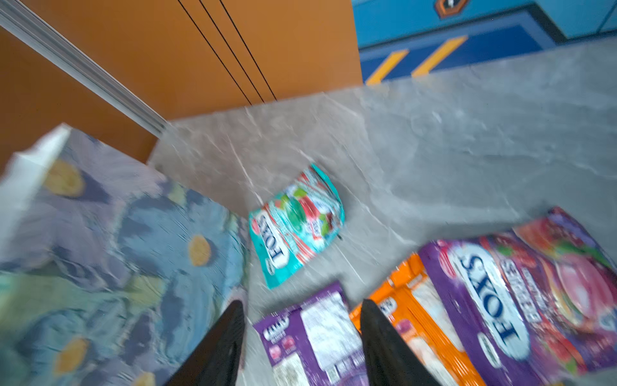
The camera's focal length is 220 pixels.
Which would a vertical shutter slit moving right-to-left across the frame expose first, the orange packet located at (408, 300) or the teal snack packet located at (296, 223)?
the orange packet
Seen by the camera, which item is not farther right, the orange packet located at (408, 300) or the teal snack packet located at (296, 223)?
the teal snack packet
